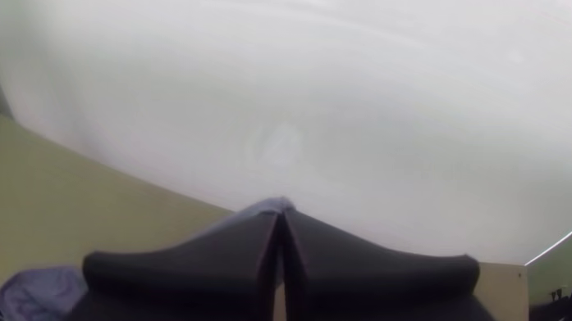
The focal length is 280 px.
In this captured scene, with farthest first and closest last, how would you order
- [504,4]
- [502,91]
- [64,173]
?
[64,173] → [502,91] → [504,4]

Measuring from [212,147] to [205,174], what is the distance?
0.09m

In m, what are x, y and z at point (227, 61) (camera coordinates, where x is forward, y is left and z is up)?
(0.343, 0.075, 0.128)

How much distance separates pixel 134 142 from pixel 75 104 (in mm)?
185

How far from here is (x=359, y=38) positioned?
281mm

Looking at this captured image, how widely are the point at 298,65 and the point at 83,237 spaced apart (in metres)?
0.38

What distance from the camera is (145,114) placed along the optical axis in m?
0.46

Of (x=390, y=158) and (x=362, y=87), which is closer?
(x=362, y=87)

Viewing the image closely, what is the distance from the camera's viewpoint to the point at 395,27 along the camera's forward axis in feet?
0.85

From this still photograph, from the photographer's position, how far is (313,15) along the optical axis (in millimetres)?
274

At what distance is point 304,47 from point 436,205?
354 millimetres

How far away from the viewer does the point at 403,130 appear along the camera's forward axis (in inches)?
14.01

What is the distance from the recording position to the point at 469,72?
0.879 ft

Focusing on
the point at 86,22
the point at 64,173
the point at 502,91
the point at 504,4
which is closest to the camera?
the point at 504,4

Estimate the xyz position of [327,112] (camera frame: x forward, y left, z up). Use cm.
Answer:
(36.8, -5.4, 6.3)

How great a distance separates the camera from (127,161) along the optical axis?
598 mm

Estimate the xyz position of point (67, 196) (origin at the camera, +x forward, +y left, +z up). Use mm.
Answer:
(351, 350, -64)

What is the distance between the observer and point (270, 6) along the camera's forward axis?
0.908 feet

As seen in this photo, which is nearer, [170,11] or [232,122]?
[170,11]

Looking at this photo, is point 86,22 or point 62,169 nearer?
point 86,22

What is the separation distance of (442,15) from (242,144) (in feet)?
1.13

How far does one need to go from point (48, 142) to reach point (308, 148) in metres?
0.51

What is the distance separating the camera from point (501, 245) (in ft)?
1.64
